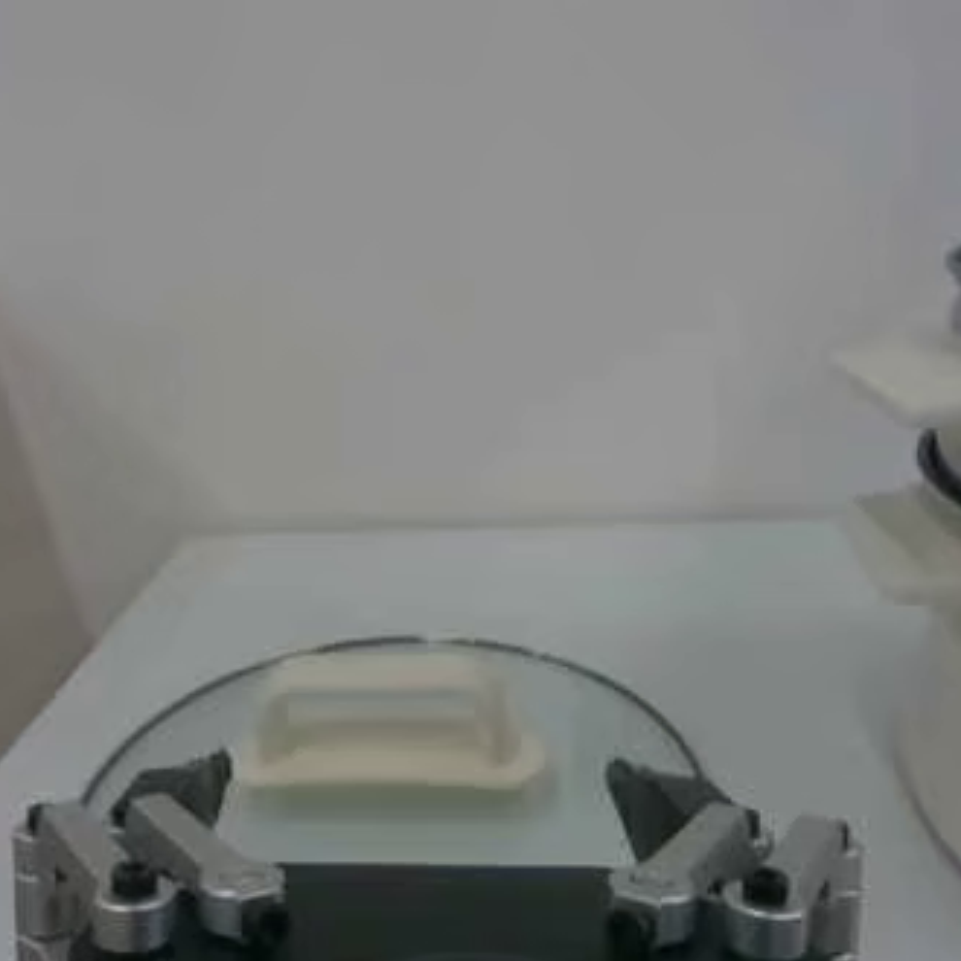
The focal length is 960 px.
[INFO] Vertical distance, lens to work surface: 290 millimeters
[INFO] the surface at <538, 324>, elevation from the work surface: 142 millimeters
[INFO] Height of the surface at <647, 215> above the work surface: 208 millimeters
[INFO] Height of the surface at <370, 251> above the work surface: 200 millimeters
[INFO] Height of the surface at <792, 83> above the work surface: 279 millimeters
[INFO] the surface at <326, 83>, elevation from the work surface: 308 millimeters
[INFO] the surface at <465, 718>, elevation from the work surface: 57 millimeters
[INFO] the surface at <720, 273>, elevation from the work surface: 168 millimeters
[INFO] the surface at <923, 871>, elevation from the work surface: 0 millimeters
